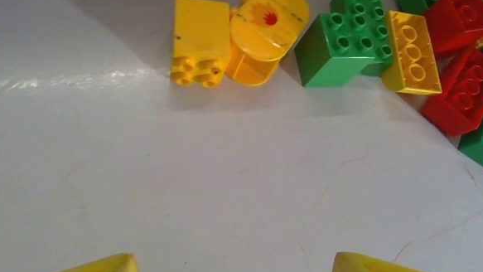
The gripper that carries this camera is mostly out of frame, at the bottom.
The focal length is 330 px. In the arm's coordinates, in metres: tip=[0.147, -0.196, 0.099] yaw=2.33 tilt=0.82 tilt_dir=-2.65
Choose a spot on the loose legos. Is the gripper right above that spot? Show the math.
Loose legos: at (354, 41)
Spot straight below the gripper: (191, 266)
Error right in the picture ≈ 0.094 m
Error up in the picture ≈ 0.133 m
Picture right, in the arm's axes = (cos(yaw), sin(yaw)) = (cos(2.33), sin(2.33)) = (-0.688, 0.725)
Picture up, in the arm's axes = (-sin(yaw), cos(yaw)) = (-0.725, -0.688)
Move = error right * picture right + error up * picture up = 0.094 * (-0.688, 0.725) + 0.133 * (-0.725, -0.688) = (-0.161, -0.023) m
Target = tip + move = (0.147, -0.196) + (-0.161, -0.023) = (-0.014, -0.219) m
Length of the move = sqrt((-0.161)^2 + (-0.023)^2) = 0.163 m
Lined up (within 0.02 m)? 0.163 >= 0.02, so no
